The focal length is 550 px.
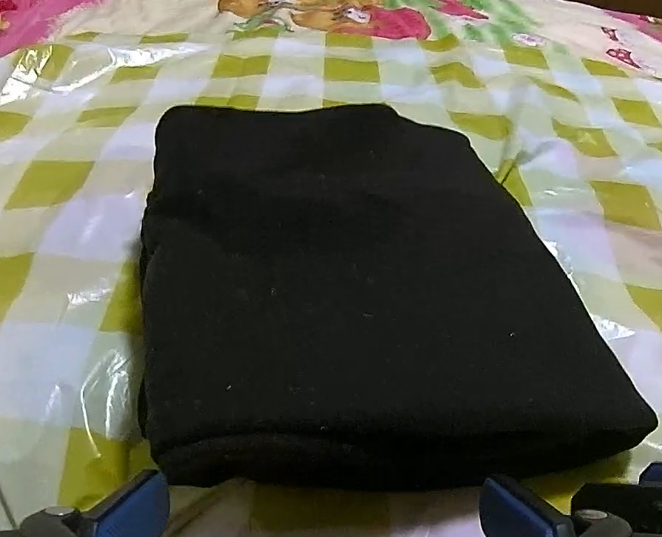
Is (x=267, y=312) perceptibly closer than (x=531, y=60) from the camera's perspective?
Yes

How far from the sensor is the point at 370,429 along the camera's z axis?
0.543 ft

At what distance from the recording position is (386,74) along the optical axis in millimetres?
510

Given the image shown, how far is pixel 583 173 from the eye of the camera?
1.301ft

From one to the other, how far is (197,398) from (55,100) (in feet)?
1.37

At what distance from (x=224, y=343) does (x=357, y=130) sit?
183 mm

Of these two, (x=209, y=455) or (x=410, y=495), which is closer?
(x=209, y=455)

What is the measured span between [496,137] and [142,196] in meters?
0.27

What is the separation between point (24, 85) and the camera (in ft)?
1.50

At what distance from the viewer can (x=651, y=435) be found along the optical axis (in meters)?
0.22

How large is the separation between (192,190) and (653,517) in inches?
8.50

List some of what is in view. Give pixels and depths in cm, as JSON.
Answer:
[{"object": "black pants", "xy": [342, 296], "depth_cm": 21.2}]

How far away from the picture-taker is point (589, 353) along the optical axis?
21.5 centimetres

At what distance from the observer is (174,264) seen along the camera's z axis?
0.21m

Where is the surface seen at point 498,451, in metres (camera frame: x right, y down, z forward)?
(0.061, 0.065, 0.185)

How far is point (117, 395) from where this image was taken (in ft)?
0.75

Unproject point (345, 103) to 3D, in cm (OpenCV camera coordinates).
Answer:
(1.2, -13.9, 45.0)

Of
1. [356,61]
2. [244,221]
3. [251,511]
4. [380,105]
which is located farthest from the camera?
[356,61]
